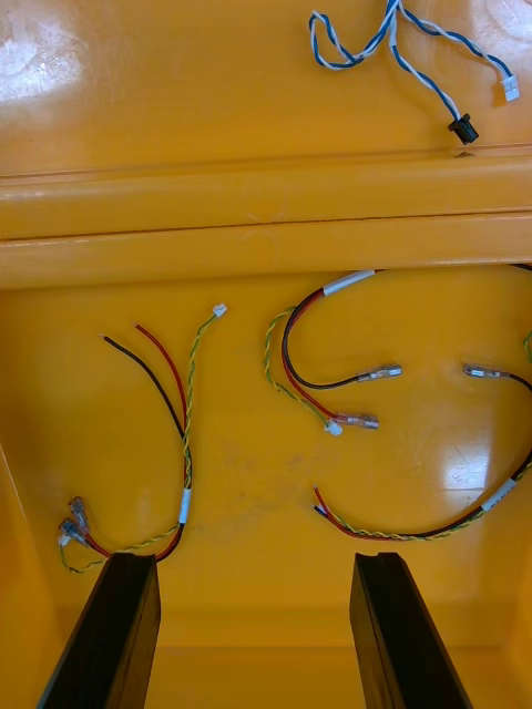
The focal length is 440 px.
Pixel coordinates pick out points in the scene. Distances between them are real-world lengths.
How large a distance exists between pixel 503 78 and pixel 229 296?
139 millimetres

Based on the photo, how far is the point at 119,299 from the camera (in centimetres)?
20.6

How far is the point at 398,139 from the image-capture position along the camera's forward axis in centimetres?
17.7

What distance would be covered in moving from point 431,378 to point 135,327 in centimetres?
14.8

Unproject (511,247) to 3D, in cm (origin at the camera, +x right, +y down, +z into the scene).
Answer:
(7.8, -3.2, 13.1)

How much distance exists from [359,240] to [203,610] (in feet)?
0.86

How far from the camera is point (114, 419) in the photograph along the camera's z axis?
0.23m

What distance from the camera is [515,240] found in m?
0.13

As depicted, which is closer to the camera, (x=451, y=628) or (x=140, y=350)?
(x=140, y=350)

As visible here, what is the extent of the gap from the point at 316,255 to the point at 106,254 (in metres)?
0.07

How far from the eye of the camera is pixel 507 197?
0.413 feet

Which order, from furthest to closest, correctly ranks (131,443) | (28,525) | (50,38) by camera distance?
(28,525) → (131,443) → (50,38)

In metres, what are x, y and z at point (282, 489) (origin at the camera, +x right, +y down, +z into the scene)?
(0.015, 0.076, 0.245)

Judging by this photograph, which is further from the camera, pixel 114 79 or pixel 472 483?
pixel 472 483

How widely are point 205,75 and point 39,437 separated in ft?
0.64

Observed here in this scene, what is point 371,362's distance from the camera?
0.21 metres

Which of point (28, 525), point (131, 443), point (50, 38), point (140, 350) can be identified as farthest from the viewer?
point (28, 525)

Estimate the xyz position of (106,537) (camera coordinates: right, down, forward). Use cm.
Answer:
(-9.0, 11.2, 26.3)

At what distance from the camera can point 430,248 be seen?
0.13 meters

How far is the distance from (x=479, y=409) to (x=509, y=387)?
1.8cm

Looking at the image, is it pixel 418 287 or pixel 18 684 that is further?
pixel 18 684

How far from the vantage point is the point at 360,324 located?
8.18 inches

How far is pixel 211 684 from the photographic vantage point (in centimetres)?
28.3
